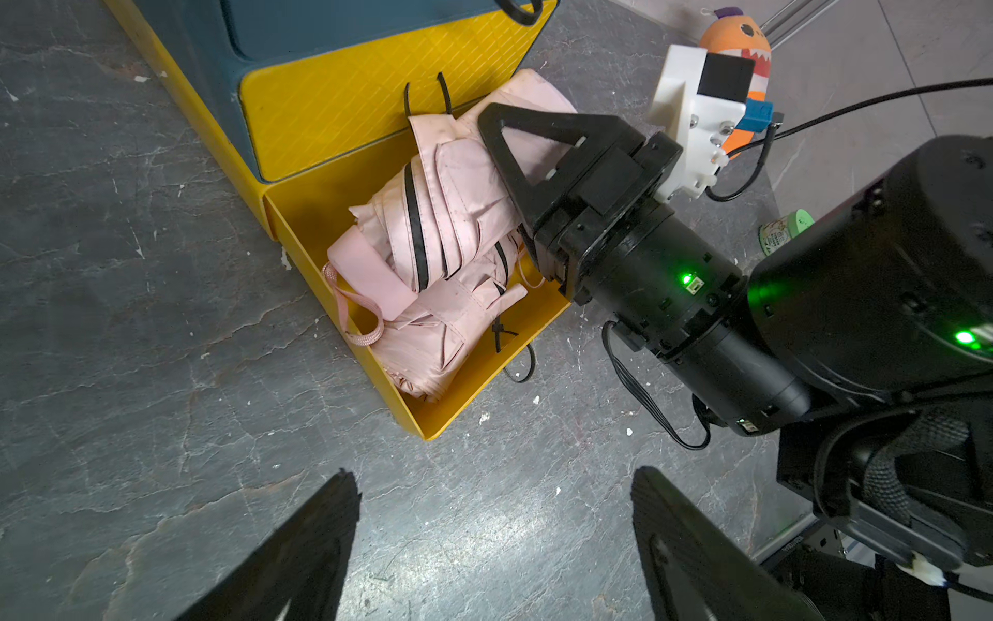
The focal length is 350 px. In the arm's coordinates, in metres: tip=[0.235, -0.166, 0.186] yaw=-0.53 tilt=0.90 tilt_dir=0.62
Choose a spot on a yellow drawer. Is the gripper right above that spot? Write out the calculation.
Yellow drawer: pixel (430, 426)
Where the gripper would land: (381, 449)
Gap right in the image ≈ 0.016 m
Gap up in the image ≈ 0.015 m
Image right, in the arm's axes = (cos(yaw), sin(yaw)) = (cos(-0.53), sin(-0.53)) = (0.863, -0.506)
Image up, in the arm's axes = (-sin(yaw), cos(yaw)) = (0.506, 0.863)
Move = gap right × image right + gap up × image up = 0.016 × (0.863, -0.506) + 0.015 × (0.506, 0.863) = (0.021, 0.005) m
Target = tip + move = (0.235, -0.166) + (0.021, 0.005) = (0.256, -0.161) m
Distance to move = √(0.021² + 0.005²) = 0.022 m
Lined up (within 0.02 m)? 0.022 ≥ 0.02, so no
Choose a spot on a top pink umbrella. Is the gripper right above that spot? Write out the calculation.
Top pink umbrella: pixel (456, 187)
Where the gripper would land: (381, 449)
Gap right in the image ≈ 0.004 m
Gap up in the image ≈ 0.125 m
Image right, in the arm's axes = (cos(yaw), sin(yaw)) = (cos(-0.53), sin(-0.53)) = (0.863, -0.506)
Image up, in the arm's axes = (-sin(yaw), cos(yaw)) = (0.506, 0.863)
Move = gap right × image right + gap up × image up = 0.004 × (0.863, -0.506) + 0.125 × (0.506, 0.863) = (0.067, 0.106) m
Target = tip + move = (0.235, -0.166) + (0.067, 0.106) = (0.302, -0.060) m
Distance to move = √(0.067² + 0.106²) = 0.125 m
Lined up (within 0.02 m)? 0.125 ≥ 0.02, so no
